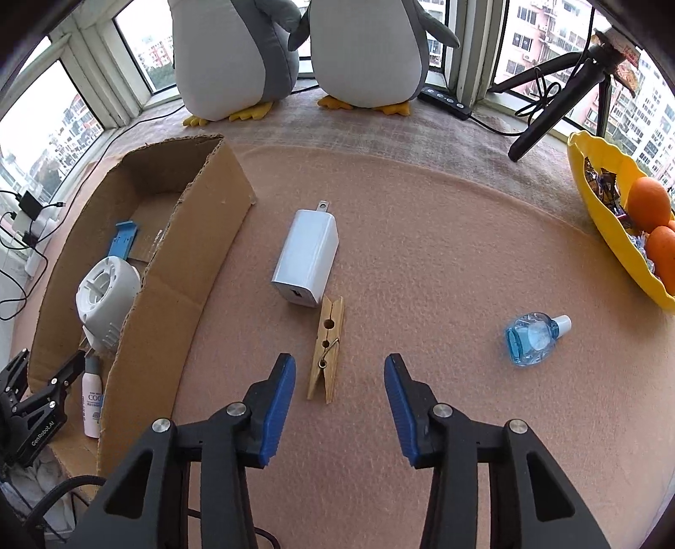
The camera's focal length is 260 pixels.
### The point at column 318, row 509 and the peg at pixel column 327, row 349: distance? Reply in plain English.
Best guess: 0.099 m.

### Give the depth of the peg at pixel column 327, row 349 relative to the camera. Reply in plain English.
Maybe 0.136 m.

### Camera distance of the point at column 339, row 119? Reply in plain English.
About 0.234 m from the camera.

